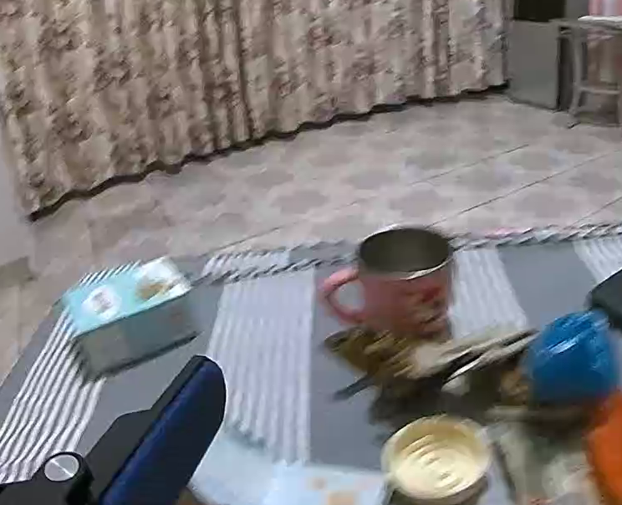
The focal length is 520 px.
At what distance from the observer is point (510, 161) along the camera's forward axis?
1.979 meters

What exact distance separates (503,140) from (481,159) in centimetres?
28.4

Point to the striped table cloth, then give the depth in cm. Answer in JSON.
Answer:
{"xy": [267, 337], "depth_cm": 43.8}

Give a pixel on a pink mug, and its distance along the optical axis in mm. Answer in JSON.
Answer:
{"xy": [396, 282], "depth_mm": 369}

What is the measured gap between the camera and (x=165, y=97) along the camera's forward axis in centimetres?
221.6

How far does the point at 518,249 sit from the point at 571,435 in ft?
0.819

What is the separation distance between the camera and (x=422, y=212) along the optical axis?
168.4cm

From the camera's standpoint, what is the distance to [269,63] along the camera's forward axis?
238.9 cm

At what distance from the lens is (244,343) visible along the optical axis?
1.432 ft

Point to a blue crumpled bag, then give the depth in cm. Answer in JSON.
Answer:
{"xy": [572, 358], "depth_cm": 26.2}

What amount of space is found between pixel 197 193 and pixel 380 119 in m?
1.146

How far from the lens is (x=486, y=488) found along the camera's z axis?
273 mm

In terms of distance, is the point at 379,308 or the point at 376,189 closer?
the point at 379,308

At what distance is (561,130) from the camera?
89.04 inches

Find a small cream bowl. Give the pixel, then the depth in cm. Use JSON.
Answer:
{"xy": [438, 458], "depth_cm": 29.1}

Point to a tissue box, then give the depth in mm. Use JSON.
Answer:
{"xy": [133, 311], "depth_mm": 415}

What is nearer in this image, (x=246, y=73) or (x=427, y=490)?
(x=427, y=490)

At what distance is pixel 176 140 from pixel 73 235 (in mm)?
693

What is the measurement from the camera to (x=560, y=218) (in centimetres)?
151.3

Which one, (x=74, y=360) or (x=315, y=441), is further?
(x=74, y=360)

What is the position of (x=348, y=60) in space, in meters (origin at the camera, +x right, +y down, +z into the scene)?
(0.168, -0.995, 2.569)

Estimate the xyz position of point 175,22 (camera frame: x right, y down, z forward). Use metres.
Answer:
(-0.645, -0.981, 2.082)
